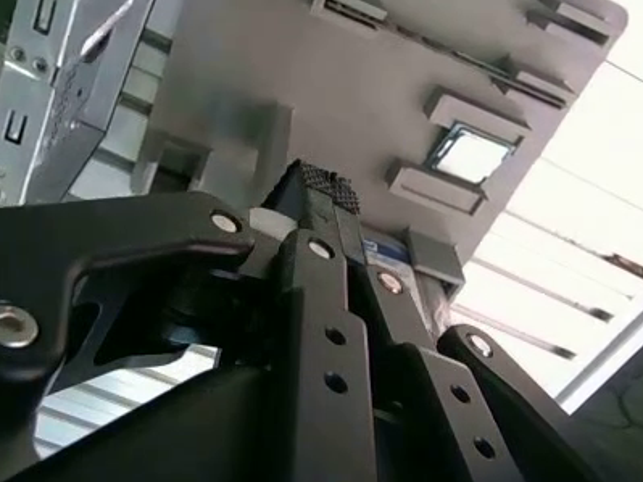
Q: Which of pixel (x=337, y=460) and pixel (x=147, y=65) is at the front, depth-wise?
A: Pixel (x=337, y=460) is nearer.
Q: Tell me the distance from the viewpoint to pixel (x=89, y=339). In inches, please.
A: Somewhere near 3.9 inches.
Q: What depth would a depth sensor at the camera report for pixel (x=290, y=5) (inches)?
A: Roughly 13.0 inches from the viewpoint.
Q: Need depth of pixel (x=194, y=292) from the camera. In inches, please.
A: Roughly 4.3 inches from the viewpoint.
